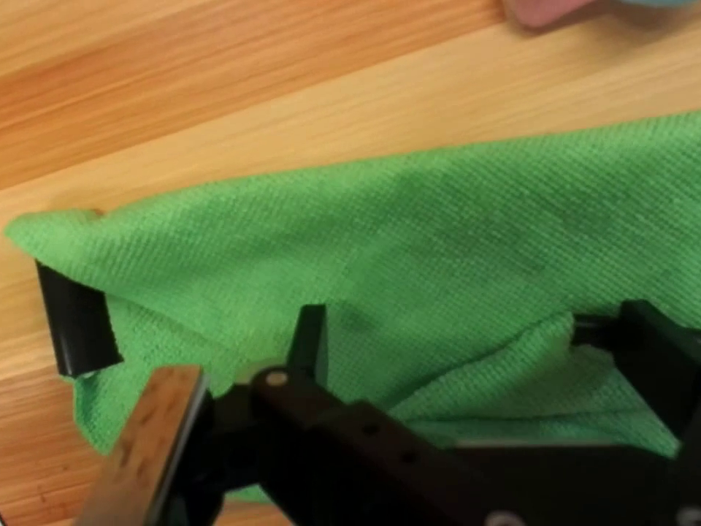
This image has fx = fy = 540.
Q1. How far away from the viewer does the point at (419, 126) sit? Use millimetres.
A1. 167 mm

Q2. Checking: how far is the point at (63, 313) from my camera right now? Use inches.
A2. 7.3 in

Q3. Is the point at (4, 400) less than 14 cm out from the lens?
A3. no

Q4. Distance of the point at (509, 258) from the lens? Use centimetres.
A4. 16.1 cm

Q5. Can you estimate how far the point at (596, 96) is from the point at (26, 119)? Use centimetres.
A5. 18.1 cm

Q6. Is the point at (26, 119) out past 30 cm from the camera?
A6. no

